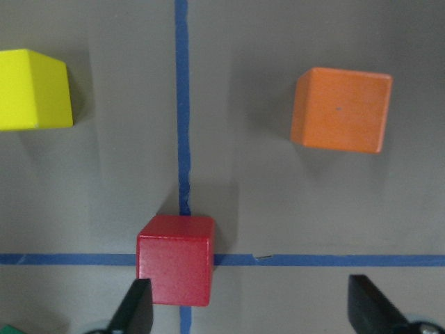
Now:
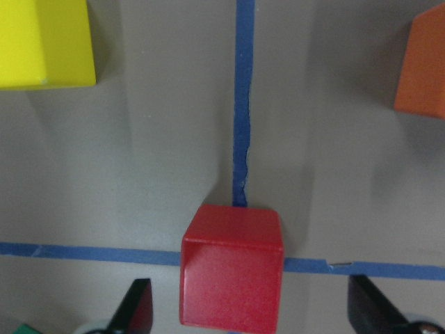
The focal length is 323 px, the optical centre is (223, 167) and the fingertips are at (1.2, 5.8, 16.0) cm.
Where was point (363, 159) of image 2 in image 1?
[273, 177]
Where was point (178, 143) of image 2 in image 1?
[136, 168]
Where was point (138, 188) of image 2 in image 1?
[106, 204]
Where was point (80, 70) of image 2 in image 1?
[61, 116]
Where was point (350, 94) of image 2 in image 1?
[259, 131]
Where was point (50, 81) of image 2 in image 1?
[40, 125]
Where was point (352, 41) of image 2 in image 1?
[258, 94]
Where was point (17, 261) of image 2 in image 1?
[4, 269]
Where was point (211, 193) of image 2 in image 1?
[162, 206]
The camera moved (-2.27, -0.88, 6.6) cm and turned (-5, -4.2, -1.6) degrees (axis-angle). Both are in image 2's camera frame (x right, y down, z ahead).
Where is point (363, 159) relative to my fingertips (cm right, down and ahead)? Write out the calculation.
In image 1: (273, 177)
Lens distortion: small
Corrected for the turn = (273, 177) rotated by (5, 4.2, 1.6) degrees = (298, 150)
Disparity in x = 298 - 363 = -65 px
Pixels from centre = 298 - 223 = 75 px
Depth = (focal length × move right - pixels from centre × move ahead) / disparity = (323 × (-2.27) - 75 × 6.6) / (-65) = (-733.21 - 495) / (-65) = -1228.21 / (-65) = 18.9 cm
Right of the camera = (x - centre x) × depth / focal length = (363 - 223) × 18.9 / 323 = 8.2 cm
Down from the camera = (y - centre y) × depth / focal length = (159 - 167) × 18.9 / 323 = -0.5 cm
From the fingertips = (right, down, depth) - fingertips = (8.2, -0.5, 18.9) - (1.2, 5.8, 16.0) = (7.0, -6.3, 2.9) cm
Would closing now pinch that exact spot? no
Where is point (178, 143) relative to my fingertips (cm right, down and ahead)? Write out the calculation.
In image 1: (136, 168)
Lens distortion: small
Corrected for the turn = (136, 168) rotated by (5, 4.2, 1.6) degrees = (161, 138)
Disparity in x = 161 - 178 = -17 px
Pixels from centre = 161 - 223 = -62 px
Depth = (focal length × move right - pixels from centre × move ahead) / disparity = (323 × (-2.27) - (-62) × 6.6) / (-17) = (-733.21 - (-409.2)) / (-17) = -324.01 / (-17) = 19.1 cm
Right of the camera = (x - centre x) × depth / focal length = (178 - 223) × 19.1 / 323 = -2.7 cm
Down from the camera = (y - centre y) × depth / focal length = (143 - 167) × 19.1 / 323 = -1.4 cm
From the fingertips = (right, down, depth) - fingertips = (-2.7, -1.4, 19.1) - (1.2, 5.8, 16.0) = (-3.9, -7.2, 3.1) cm
Would closing now pinch that exact spot? no
